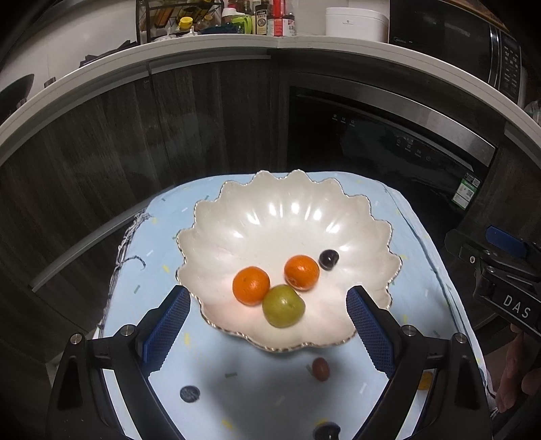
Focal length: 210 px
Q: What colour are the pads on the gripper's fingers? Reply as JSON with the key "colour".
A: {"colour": "blue"}
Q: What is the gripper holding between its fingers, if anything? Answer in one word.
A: Nothing
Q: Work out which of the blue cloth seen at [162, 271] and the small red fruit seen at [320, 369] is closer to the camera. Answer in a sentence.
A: Pretty sure it's the small red fruit.
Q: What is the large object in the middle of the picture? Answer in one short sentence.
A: It is a white bowl with a scalloped edge.
